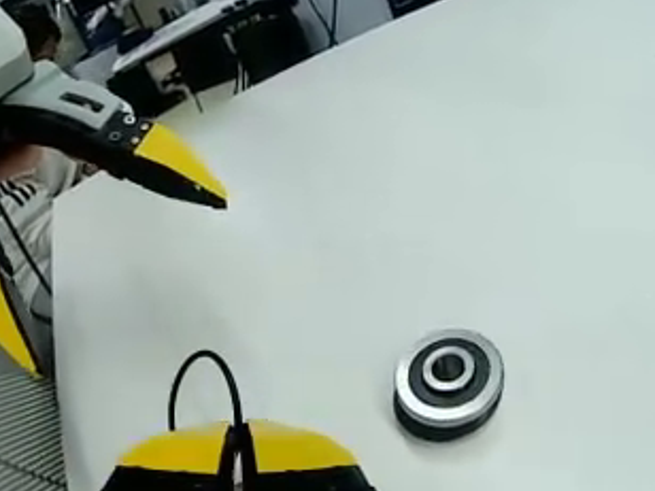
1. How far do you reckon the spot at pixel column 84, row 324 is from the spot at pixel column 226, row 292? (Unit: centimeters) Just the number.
11.1
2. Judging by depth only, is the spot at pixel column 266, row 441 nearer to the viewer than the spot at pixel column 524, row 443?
Yep
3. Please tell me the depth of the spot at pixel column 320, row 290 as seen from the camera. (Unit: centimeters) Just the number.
24.5
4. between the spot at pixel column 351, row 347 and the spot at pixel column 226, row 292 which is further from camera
spot at pixel column 226, row 292
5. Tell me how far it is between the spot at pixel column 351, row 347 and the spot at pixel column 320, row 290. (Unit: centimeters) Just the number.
4.7
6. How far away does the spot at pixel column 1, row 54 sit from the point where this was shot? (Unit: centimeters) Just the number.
15.6
